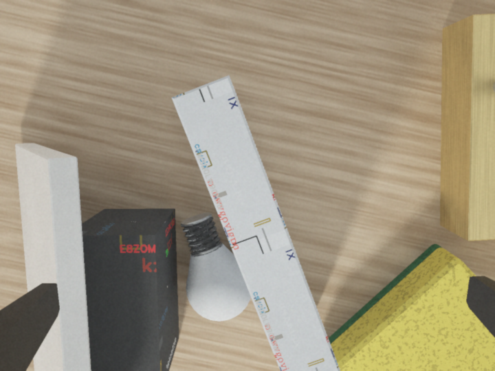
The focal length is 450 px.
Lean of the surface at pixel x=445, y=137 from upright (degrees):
0
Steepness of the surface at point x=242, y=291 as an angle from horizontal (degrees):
46
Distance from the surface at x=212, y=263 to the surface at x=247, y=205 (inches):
2.6
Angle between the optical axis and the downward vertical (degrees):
9
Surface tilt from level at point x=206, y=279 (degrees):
32
